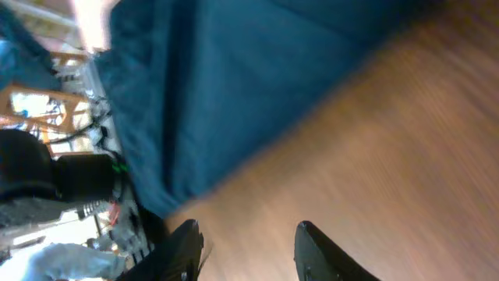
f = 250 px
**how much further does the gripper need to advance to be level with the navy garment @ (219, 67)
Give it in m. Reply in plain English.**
Counting only the direction the gripper points, the navy garment @ (219, 67) is ahead of the jaw tips by 0.142m.

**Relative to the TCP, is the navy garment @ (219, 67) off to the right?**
No.

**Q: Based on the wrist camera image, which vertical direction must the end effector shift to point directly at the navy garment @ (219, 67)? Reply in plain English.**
In my own camera frame, to point at the navy garment @ (219, 67) I have to go up.

